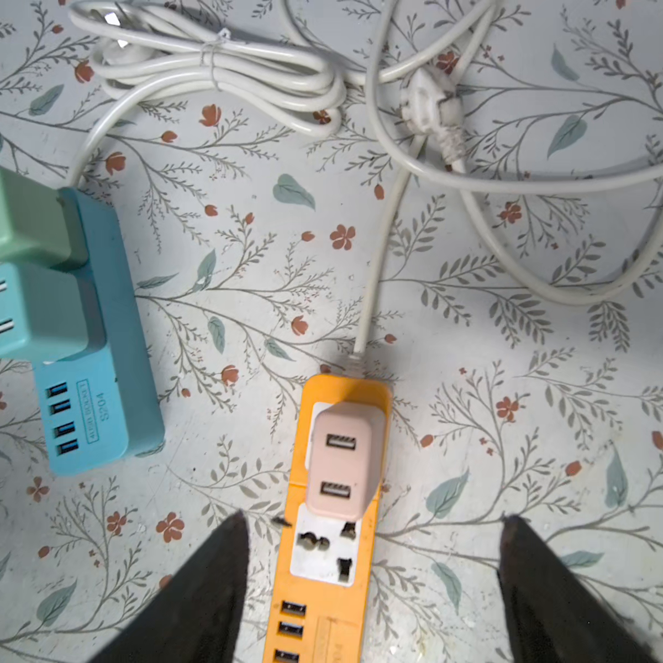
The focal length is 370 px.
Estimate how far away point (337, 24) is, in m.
0.26
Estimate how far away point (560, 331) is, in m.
0.22
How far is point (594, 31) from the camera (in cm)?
24.4
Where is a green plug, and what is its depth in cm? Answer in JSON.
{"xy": [20, 224], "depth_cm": 18.3}
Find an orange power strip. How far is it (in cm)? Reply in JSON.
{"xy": [318, 611], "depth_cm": 18.9}
